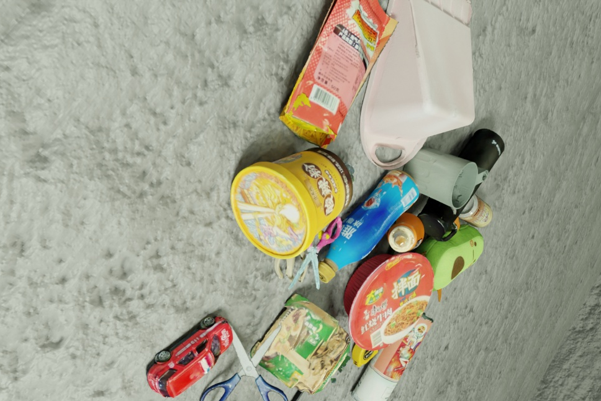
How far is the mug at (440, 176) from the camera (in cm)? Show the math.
Edges: (404, 165), (470, 198)
Real size parallel to the image plane: about 12.9 cm
Apparent size = sqrt((470 - 404)^2 + (198 - 165)^2) = 74 px
Focal length: about 570 px
Depth = focal length * real size / apparent size = 570 * 12.9 / 74 = 99.4 cm
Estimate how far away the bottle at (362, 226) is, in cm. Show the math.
Edges: (410, 177), (319, 279)
Real size parallel to the image plane: about 21.4 cm
Apparent size = sqrt((410 - 319)^2 + (279 - 177)^2) = 137 px
Depth = focal length * real size / apparent size = 570 * 21.4 / 137 = 89.0 cm
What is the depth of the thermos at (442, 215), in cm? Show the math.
Edges: (494, 131), (428, 237)
Real size parallel to the image plane: about 23.5 cm
Apparent size = sqrt((494 - 428)^2 + (237 - 131)^2) = 125 px
Depth = focal length * real size / apparent size = 570 * 23.5 / 125 = 107.2 cm
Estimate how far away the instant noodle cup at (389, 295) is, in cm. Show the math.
Edges: (379, 255), (379, 349)
Real size parallel to the image plane: about 16.6 cm
Apparent size = 349 - 255 = 94 px
Depth = focal length * real size / apparent size = 570 * 16.6 / 94 = 100.7 cm
